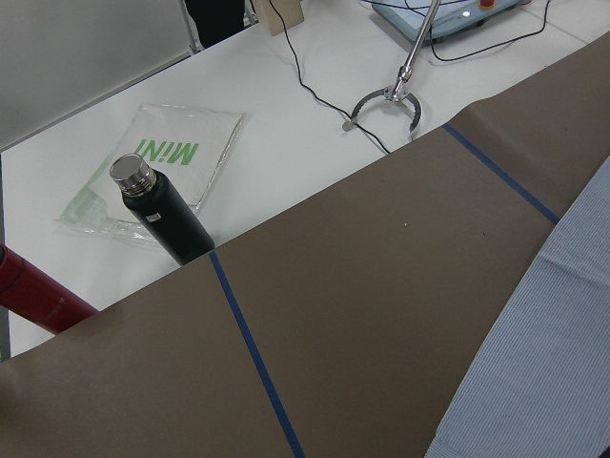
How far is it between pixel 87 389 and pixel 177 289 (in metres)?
0.17

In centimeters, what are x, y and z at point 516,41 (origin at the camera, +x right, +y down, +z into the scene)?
(43.1, -38.9, 90.4)

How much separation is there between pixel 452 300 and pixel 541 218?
0.16 meters

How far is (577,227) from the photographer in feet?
1.75

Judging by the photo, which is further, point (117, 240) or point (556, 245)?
point (117, 240)

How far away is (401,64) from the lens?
3.093 feet

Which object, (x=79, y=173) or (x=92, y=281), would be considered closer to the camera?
(x=92, y=281)

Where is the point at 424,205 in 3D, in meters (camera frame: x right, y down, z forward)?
(0.162, -0.035, 0.603)

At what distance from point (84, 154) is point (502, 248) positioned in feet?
2.95

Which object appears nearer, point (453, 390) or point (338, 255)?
point (453, 390)

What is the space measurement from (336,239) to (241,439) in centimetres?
27.1

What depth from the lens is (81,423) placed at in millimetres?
539

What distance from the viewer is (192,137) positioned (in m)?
0.96

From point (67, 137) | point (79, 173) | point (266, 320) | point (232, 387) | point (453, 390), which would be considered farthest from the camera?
point (67, 137)

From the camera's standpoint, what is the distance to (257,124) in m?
0.94

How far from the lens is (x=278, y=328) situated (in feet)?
1.81

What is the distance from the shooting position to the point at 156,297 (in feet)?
2.03

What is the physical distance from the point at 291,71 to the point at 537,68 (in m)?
0.51

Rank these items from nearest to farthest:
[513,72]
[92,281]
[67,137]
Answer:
[92,281], [513,72], [67,137]

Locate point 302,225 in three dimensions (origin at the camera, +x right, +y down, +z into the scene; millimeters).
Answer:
(-4, -9, 630)

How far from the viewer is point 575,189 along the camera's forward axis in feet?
1.85

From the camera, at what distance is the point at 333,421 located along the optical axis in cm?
47.6

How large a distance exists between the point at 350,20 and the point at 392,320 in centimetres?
83.0
